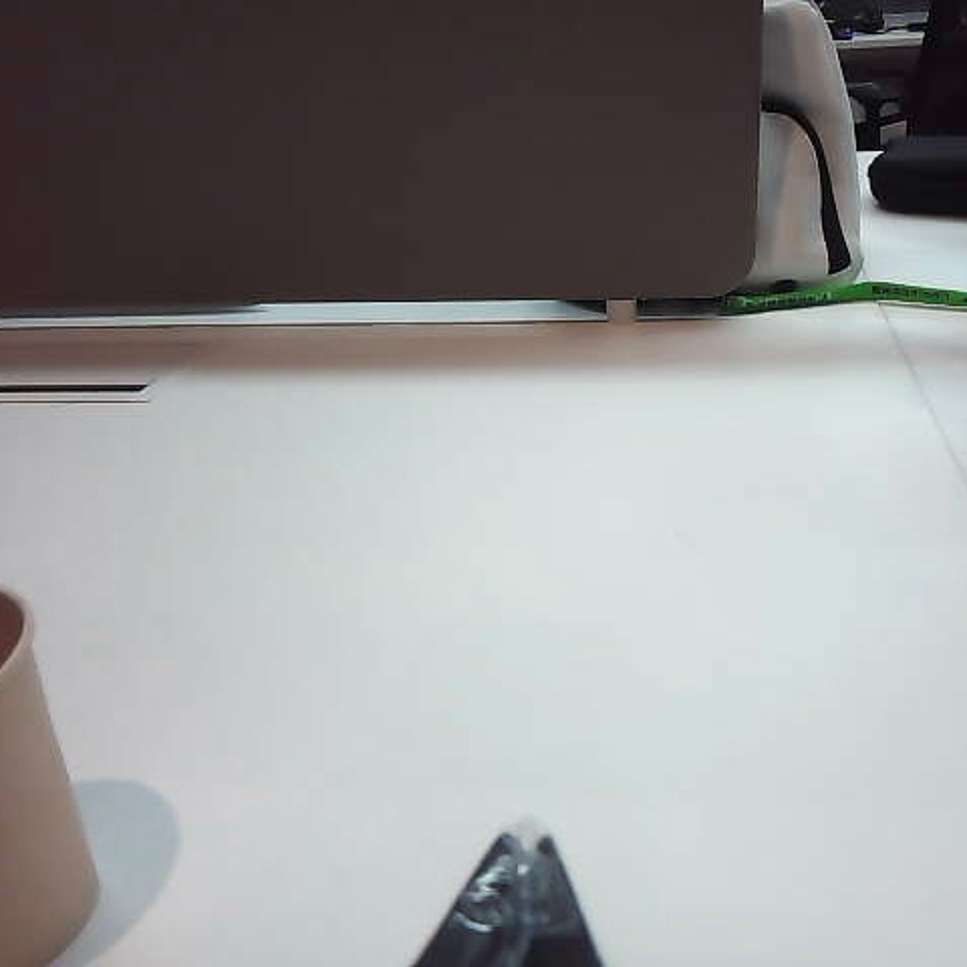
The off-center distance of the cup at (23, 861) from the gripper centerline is 147 mm left.
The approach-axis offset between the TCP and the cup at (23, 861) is 88 mm.
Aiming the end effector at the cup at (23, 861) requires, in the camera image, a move down.
